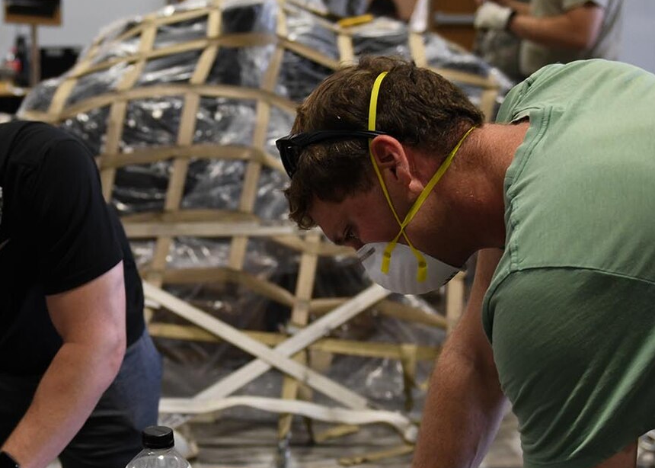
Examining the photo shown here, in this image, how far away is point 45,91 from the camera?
12.7ft

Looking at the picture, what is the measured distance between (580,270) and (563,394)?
12 centimetres

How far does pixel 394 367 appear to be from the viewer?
3669 mm

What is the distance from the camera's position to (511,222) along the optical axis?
3.67 feet

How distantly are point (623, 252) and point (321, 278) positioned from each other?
262 centimetres

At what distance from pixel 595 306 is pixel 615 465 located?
16 centimetres

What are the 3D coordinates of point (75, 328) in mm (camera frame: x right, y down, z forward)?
(-443, 166, 1834)

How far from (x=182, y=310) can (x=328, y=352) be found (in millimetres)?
495

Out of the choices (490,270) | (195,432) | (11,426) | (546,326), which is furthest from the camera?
(195,432)

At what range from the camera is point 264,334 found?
344 cm

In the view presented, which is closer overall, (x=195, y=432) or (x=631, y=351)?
(x=631, y=351)

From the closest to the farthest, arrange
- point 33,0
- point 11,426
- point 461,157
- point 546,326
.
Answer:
point 546,326
point 461,157
point 11,426
point 33,0

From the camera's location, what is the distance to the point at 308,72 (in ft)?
12.8

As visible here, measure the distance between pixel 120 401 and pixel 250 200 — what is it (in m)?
1.54

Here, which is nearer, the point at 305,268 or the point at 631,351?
the point at 631,351

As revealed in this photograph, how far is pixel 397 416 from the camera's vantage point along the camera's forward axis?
3.27 metres

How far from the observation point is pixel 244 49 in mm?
3851

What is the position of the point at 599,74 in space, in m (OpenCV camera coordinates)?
(0.31, -0.18, 1.28)

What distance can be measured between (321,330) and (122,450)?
1356mm

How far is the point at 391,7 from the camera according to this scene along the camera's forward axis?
27.2ft

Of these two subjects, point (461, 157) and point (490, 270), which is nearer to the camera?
point (461, 157)

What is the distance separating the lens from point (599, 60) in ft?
4.19

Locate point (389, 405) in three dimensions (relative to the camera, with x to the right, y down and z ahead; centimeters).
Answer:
(21, 57, 355)
